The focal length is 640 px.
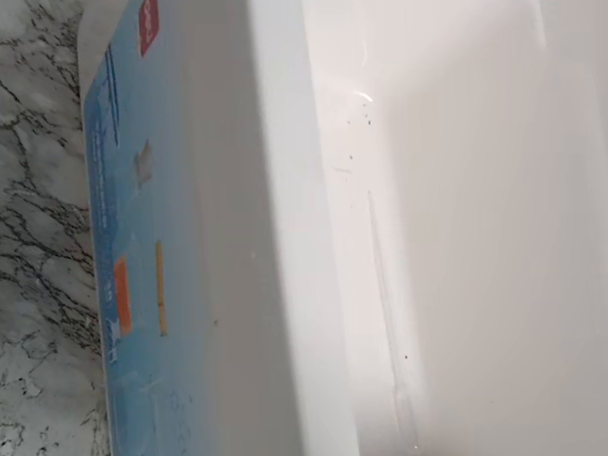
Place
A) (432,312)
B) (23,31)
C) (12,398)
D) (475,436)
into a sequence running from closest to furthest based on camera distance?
(12,398)
(23,31)
(475,436)
(432,312)

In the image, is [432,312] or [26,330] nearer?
[26,330]

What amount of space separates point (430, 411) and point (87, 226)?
21.2cm

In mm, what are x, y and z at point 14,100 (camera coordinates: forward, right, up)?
(274, -123, 48)

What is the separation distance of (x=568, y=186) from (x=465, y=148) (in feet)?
0.205

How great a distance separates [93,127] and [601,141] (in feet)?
0.721

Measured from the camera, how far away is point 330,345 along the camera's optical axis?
0.377ft

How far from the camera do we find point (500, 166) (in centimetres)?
34.3

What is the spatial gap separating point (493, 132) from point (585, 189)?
0.058 metres

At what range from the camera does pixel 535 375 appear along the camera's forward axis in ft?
1.034

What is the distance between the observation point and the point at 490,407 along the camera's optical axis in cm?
33.1

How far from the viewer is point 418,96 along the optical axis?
0.388m

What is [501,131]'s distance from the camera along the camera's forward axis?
345 mm

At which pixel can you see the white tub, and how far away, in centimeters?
(300,183), 12.3 centimeters

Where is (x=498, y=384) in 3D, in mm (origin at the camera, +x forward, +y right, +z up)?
(329, 100, -78)

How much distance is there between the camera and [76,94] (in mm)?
293

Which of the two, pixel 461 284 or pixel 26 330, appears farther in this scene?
pixel 461 284

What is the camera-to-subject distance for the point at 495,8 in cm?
34.5
